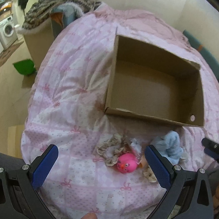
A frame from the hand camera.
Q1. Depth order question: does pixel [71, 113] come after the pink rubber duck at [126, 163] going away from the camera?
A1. yes

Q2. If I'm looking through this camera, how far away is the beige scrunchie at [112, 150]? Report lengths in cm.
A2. Estimated at 22.8 centimeters.

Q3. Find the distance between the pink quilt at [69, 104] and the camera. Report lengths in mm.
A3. Its depth is about 247 millimeters.

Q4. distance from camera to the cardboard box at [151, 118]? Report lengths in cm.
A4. 19.6 centimeters from the camera.

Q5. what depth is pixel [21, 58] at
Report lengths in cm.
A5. Depth: 105.8 centimeters.

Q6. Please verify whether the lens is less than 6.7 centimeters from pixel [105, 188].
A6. no

